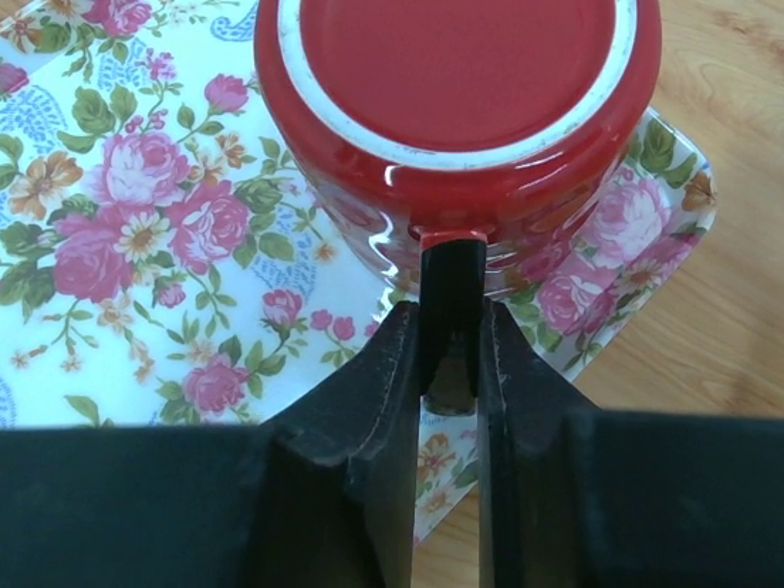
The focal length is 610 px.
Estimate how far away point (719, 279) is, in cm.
19.8
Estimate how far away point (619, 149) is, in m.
0.118
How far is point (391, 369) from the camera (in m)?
0.098
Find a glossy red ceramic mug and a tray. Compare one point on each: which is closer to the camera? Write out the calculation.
Glossy red ceramic mug: pixel (459, 27), depth ≈ 11.8 cm
Tray: pixel (112, 279), depth ≈ 19.0 cm
Depths: 11.8 < 19.0
Closer: glossy red ceramic mug
